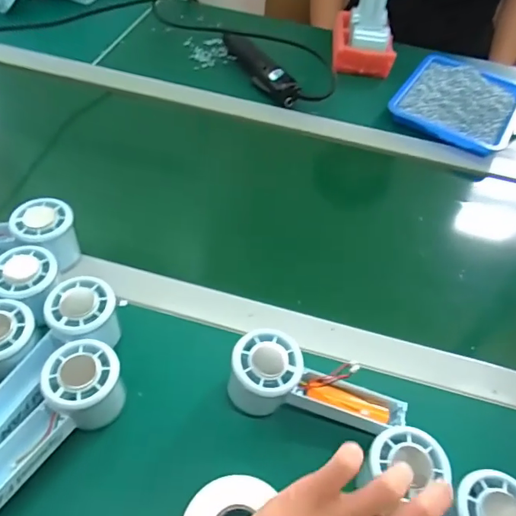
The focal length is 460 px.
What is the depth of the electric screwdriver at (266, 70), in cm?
74.9
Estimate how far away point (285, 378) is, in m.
0.374
